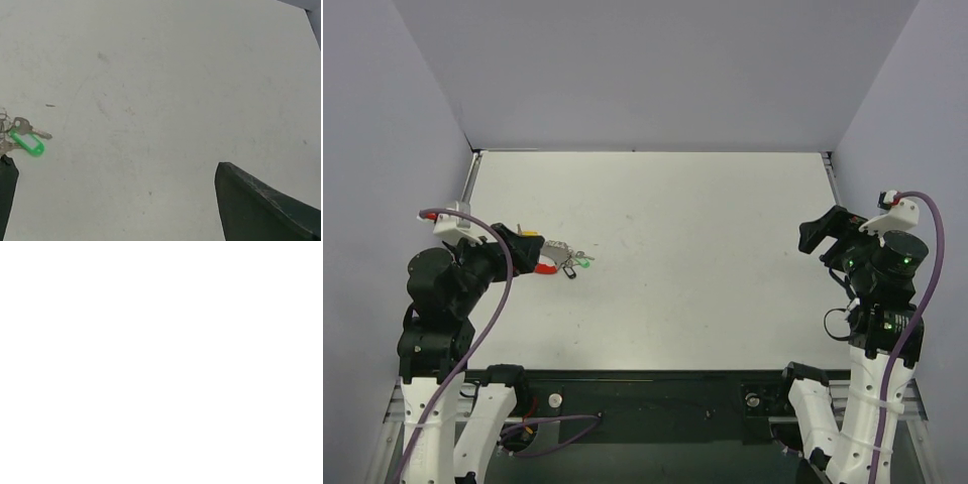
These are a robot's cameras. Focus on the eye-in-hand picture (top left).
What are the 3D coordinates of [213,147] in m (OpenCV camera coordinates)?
(0.086, 0.044, 0.633)

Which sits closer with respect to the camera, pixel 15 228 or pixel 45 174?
pixel 15 228

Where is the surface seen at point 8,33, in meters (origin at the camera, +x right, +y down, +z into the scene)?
(-0.212, -0.122, 0.506)

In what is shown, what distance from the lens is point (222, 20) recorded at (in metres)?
0.79

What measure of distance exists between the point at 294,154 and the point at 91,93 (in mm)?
426

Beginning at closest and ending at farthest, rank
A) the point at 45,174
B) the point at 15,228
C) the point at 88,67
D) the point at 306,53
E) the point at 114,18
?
1. the point at 15,228
2. the point at 45,174
3. the point at 88,67
4. the point at 114,18
5. the point at 306,53

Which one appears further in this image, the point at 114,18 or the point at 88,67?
the point at 114,18

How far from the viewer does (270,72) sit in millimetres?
810

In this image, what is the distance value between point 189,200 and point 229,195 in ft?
1.46

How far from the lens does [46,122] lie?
0.48 m

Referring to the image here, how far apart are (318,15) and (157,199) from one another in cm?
78.5

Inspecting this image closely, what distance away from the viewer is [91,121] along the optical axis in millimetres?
523

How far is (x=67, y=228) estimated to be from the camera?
0.45m

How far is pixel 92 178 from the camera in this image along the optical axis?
0.49 meters

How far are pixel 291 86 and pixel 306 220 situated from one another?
0.79 meters

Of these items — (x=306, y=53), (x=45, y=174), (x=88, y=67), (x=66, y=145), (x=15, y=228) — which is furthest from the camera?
(x=306, y=53)

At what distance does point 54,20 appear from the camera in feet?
1.83

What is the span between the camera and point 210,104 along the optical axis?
671 millimetres

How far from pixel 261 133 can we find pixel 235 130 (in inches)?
2.53

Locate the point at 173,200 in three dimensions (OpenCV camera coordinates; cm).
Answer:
(1.9, 11.6, 54.8)

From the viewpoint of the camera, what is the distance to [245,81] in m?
0.75

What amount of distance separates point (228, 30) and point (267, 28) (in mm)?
133

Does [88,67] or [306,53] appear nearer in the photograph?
[88,67]
